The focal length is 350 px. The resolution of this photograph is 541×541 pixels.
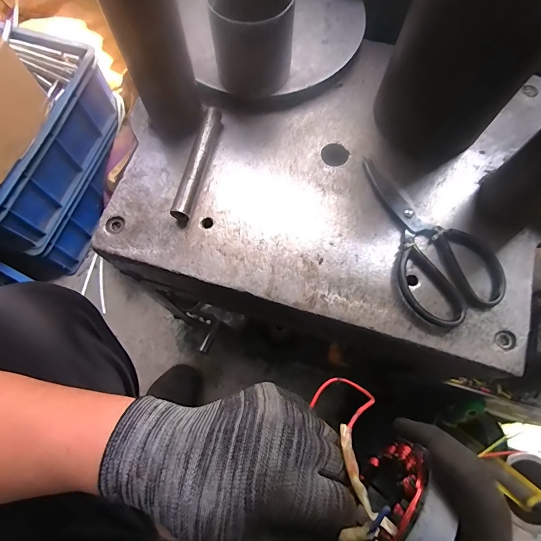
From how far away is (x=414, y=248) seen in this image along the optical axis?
1.206ft

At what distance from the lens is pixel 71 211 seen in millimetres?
729

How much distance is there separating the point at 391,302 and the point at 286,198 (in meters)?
0.159

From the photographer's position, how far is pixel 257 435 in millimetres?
197

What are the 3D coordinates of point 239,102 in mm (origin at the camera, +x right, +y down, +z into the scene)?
(-37, -204, 415)

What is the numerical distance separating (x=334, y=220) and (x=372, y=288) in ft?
0.274

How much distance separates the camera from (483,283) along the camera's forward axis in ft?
1.167

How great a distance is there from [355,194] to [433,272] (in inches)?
4.69

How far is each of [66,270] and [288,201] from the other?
2.103ft

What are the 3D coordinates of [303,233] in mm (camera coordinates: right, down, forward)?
(35, -40, 375)

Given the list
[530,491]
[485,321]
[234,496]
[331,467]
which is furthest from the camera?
[530,491]

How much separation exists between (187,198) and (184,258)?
0.212ft

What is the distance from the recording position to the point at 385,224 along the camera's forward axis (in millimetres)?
378

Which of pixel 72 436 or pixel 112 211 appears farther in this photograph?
pixel 112 211

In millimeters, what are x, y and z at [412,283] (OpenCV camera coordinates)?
(146, 13, 359)

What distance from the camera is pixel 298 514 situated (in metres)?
0.178

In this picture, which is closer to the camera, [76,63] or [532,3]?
[532,3]

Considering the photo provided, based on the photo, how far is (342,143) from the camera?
40.9cm

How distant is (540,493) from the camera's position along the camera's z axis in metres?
0.491

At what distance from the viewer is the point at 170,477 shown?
200 millimetres

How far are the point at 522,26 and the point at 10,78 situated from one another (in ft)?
2.108

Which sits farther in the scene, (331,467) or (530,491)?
(530,491)

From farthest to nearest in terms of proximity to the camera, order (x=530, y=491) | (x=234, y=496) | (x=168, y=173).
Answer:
1. (x=530, y=491)
2. (x=168, y=173)
3. (x=234, y=496)
